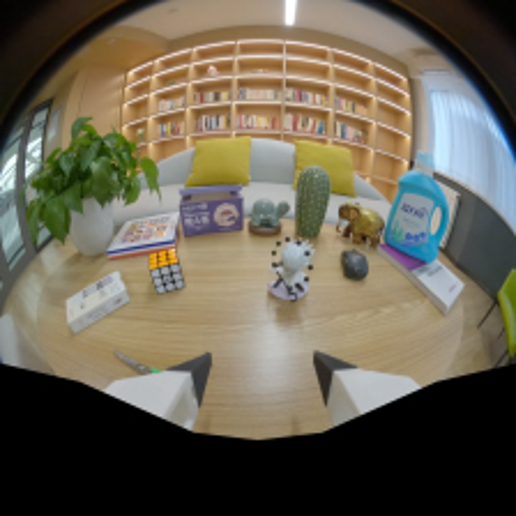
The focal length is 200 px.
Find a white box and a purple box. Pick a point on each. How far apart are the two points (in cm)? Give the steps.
White box: at (95, 300), depth: about 25.2 cm
Purple box: at (210, 213), depth: about 48.3 cm
Difference across the image: about 24.4 cm
Depth difference = 48.3 - 25.2 = 23.1 cm
Total distance = sqrt(difference across the image^2 + depth difference^2) = sqrt(24.4^2 + 23.1^2) = 33.6 cm
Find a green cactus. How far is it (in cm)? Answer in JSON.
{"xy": [312, 201], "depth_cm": 44.1}
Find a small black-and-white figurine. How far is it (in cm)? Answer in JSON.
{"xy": [291, 268], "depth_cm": 27.8}
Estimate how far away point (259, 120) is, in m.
1.97
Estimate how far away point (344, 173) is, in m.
1.13
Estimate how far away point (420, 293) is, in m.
0.32
